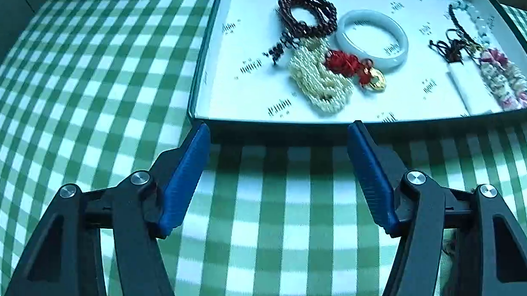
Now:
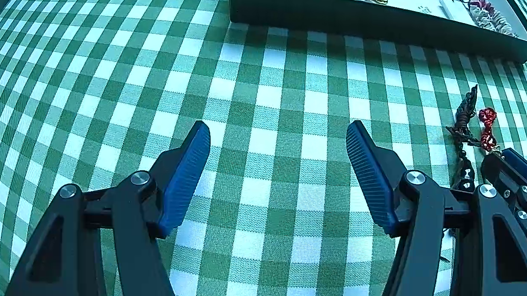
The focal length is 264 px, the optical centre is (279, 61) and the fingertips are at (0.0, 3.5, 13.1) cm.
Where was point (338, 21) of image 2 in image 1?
[325, 134]
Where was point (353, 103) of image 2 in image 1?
[338, 234]
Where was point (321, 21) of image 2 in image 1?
[304, 135]
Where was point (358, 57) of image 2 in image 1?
[348, 174]
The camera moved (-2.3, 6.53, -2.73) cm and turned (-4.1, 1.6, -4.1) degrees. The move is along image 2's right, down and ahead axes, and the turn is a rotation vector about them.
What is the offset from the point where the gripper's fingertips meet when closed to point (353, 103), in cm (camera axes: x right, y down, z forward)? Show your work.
In image 1: (338, 234)
Lens distortion: too large to triangulate
Depth ~ 15.9 cm
Right of the camera ~ 4.7 cm
Down from the camera ~ 2.6 cm
From the fingertips = (right, down, depth) - fingertips = (4.7, 2.6, 15.9) - (0.0, 3.5, 13.1) = (4.7, -0.9, 2.8) cm
Between the fingers? no
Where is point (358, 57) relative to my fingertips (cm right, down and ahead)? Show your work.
In image 1: (348, 174)
Lens distortion: too large to triangulate
Depth ~ 18.3 cm
Right of the camera ~ 5.7 cm
Down from the camera ~ -0.3 cm
From the fingertips = (right, down, depth) - fingertips = (5.7, -0.3, 18.3) - (0.0, 3.5, 13.1) = (5.7, -3.8, 5.2) cm
Between the fingers? no
